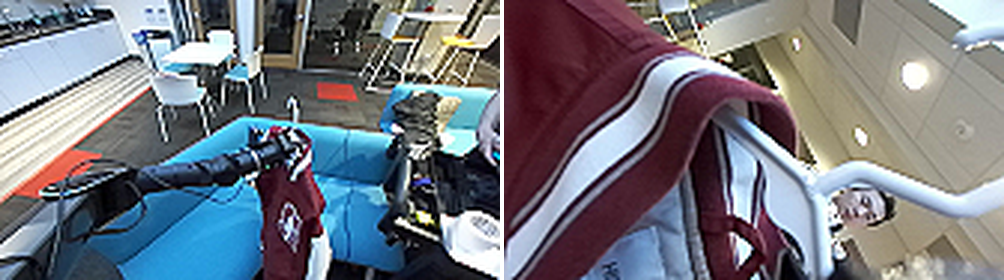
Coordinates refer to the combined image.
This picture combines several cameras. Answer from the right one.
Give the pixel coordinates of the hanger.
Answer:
(892,185)

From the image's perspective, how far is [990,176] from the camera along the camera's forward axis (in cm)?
186.5
